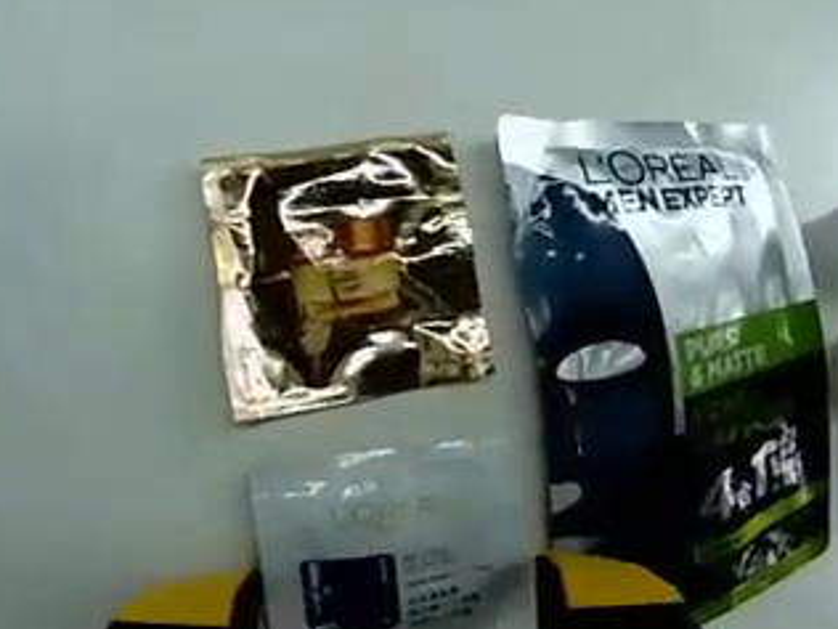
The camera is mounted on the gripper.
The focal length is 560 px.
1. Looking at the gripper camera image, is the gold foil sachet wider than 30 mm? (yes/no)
yes
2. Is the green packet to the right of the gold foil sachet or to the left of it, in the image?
right
